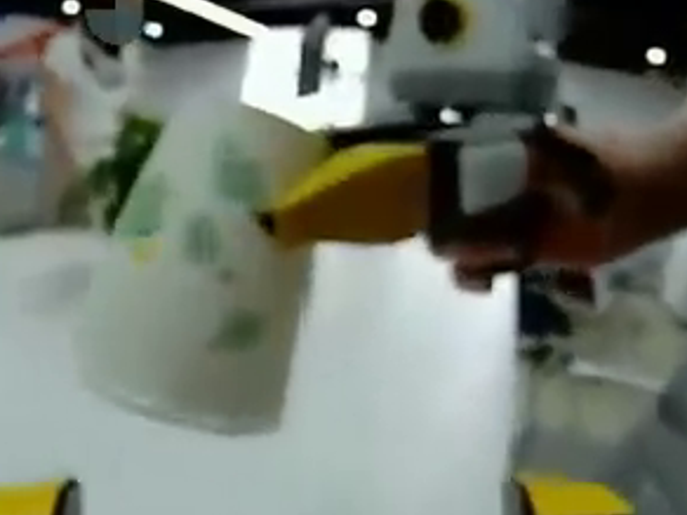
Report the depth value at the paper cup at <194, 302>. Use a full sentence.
From where the picture was taken, the paper cup at <194, 302> is about 12.4cm away.
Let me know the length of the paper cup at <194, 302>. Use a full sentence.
Based on the photo, the length of the paper cup at <194, 302> is estimated at 8.4cm.
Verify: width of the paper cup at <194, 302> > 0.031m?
yes
